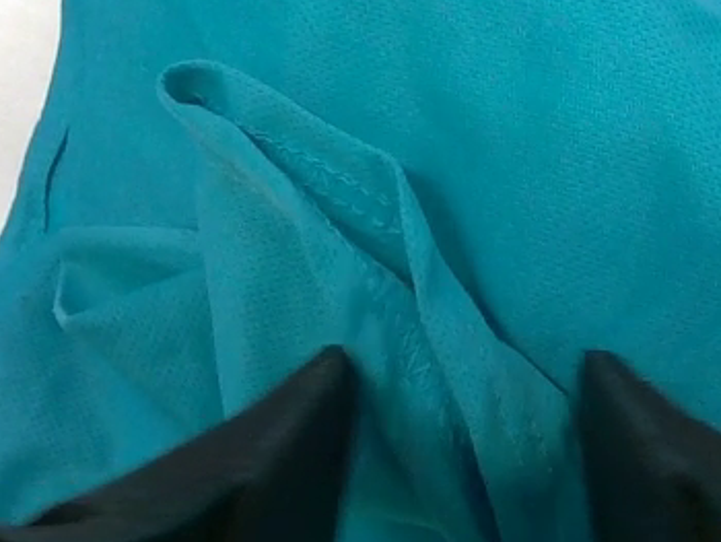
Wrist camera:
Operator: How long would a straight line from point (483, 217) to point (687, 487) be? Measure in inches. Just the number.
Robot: 3.2
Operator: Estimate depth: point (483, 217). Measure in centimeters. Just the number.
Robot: 15.2
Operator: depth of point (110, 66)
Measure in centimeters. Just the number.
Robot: 19.3
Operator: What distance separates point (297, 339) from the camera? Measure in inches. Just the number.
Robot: 6.1
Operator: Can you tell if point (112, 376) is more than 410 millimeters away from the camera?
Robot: no
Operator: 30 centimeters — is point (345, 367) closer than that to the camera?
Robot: yes
